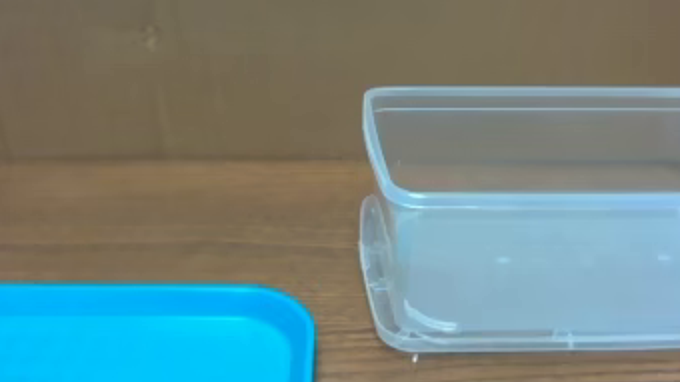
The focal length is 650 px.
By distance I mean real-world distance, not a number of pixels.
Measured point to point, the spot at (621, 237) and the spot at (591, 299) are 47 millimeters apart.
The distance separating the spot at (507, 57) and the spot at (27, 61) is roughly 437 millimeters.
The spot at (81, 179) sits deeper in the scene than the spot at (591, 299), by 216 millimeters.
The spot at (27, 61) lies at roughly 589 millimeters from the camera.
Given the spot at (621, 237) and the spot at (525, 17), the farther one from the lens is the spot at (525, 17).
